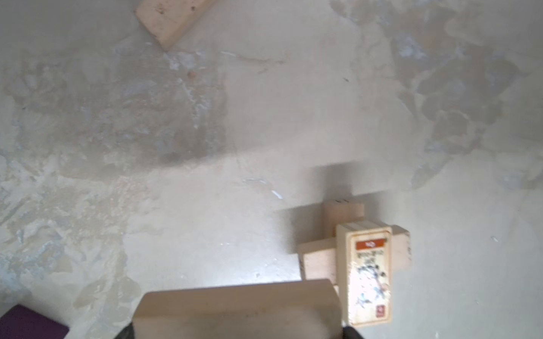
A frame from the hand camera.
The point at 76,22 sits 15.1 centimeters from the camera.
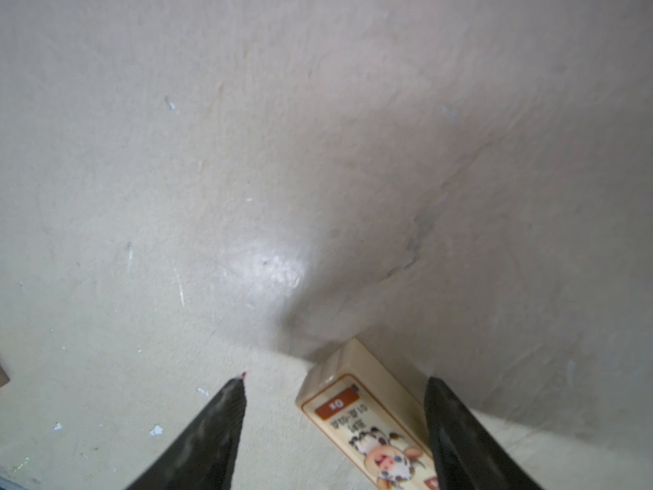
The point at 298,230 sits 9.4 centimeters from the camera.
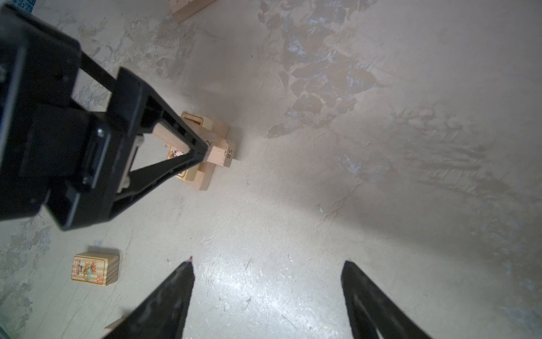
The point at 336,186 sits 18.2 centimeters from the camera.
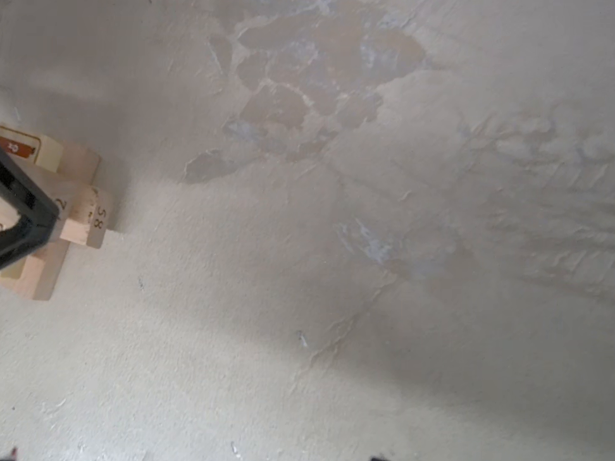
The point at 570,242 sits 19.5 centimeters from the camera.
